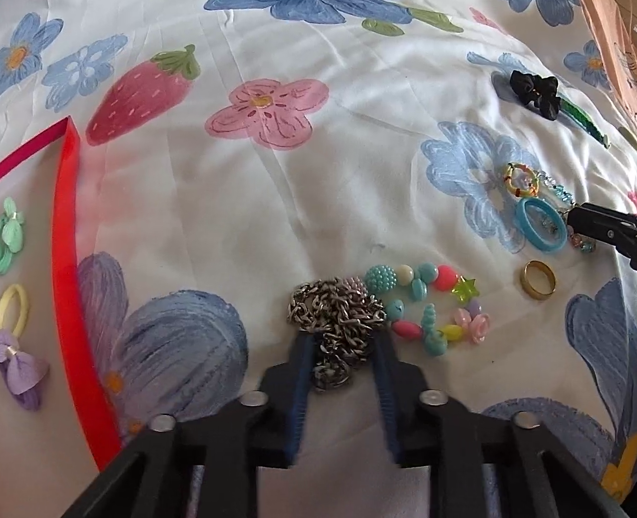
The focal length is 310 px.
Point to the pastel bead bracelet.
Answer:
[429, 313]

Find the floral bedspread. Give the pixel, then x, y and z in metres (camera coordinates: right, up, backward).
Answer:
[338, 145], at (0.011, 0.067, -0.175)

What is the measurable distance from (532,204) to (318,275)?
0.148m

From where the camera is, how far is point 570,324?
12.0 centimetres

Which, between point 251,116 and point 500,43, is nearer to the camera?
point 251,116

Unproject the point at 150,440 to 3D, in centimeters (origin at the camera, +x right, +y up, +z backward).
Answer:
(-4.3, -4.4, -5.8)

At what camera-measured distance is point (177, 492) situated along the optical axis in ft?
0.168

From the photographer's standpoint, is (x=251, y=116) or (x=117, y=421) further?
(x=251, y=116)

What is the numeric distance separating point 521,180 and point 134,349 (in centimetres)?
24.7

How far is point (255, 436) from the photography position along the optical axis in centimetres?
6.8

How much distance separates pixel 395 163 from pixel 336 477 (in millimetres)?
160

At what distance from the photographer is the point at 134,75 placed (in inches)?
8.50

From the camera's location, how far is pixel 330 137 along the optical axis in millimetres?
179

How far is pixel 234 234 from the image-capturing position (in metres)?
0.147

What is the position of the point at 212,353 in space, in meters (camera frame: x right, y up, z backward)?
(-0.044, -0.038, -0.117)

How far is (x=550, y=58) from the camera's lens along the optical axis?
387mm

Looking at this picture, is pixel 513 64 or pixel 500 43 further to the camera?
pixel 500 43

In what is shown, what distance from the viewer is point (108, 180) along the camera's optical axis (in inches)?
6.63

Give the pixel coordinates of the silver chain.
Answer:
[338,311]

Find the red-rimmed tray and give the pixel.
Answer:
(65,240)

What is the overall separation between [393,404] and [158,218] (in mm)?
145
